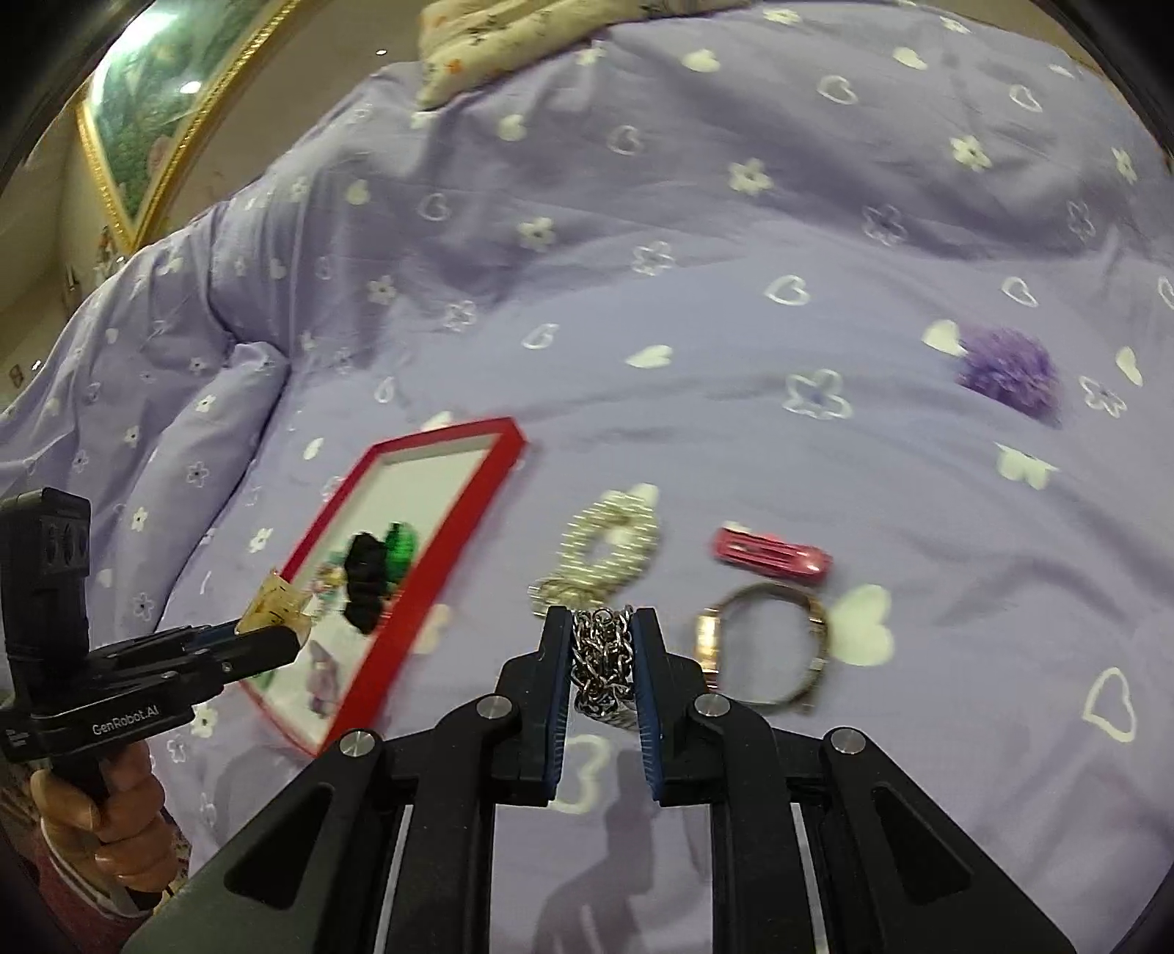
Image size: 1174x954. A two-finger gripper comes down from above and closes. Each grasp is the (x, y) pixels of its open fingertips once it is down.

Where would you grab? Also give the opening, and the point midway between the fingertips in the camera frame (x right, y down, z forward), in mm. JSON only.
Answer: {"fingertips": [[787, 627], [806, 512]], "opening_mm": 63, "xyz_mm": [95, 29, 197]}

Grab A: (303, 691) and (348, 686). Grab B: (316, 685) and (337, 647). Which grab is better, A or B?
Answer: A

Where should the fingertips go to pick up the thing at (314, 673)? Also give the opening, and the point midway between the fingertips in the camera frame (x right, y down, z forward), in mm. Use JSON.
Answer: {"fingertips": [[295, 697], [356, 674]], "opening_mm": 66, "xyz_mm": [-188, 126, 253]}

